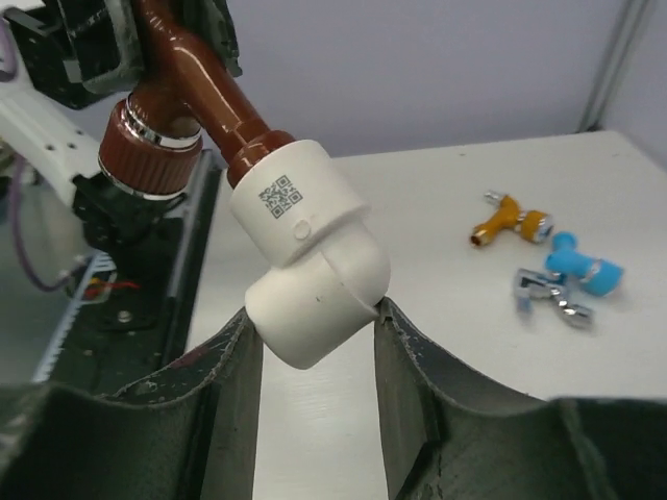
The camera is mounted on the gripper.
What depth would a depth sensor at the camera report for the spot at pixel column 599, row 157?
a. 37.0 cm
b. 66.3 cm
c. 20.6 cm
b. 66.3 cm

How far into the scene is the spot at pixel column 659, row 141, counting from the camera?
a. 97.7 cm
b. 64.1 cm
b. 64.1 cm

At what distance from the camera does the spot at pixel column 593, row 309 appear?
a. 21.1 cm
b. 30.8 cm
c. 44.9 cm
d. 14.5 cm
c. 44.9 cm

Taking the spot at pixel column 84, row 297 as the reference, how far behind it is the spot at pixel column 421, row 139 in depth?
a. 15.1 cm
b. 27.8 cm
b. 27.8 cm

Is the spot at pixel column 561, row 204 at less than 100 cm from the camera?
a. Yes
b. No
a. Yes

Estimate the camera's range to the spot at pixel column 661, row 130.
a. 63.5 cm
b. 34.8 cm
a. 63.5 cm

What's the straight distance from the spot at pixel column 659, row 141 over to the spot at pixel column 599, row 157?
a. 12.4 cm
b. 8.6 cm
b. 8.6 cm

